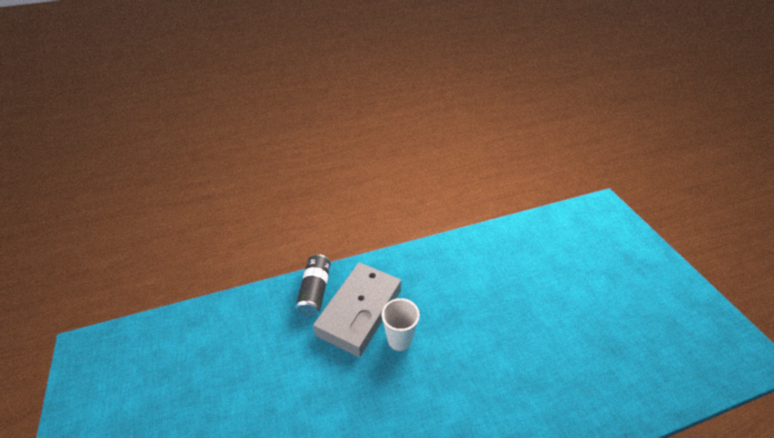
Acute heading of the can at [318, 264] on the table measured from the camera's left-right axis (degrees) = 85 degrees
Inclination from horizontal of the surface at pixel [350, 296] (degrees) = 0 degrees
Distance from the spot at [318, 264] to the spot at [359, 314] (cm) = 15.2 centimeters
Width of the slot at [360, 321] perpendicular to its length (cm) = 2.9 centimeters
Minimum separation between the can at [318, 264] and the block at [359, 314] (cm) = 1.4 centimeters
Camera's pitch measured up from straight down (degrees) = 45 degrees
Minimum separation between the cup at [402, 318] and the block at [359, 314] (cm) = 2.3 centimeters
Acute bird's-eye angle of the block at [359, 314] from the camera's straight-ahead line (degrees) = 28 degrees
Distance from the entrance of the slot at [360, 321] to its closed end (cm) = 0.6 centimeters
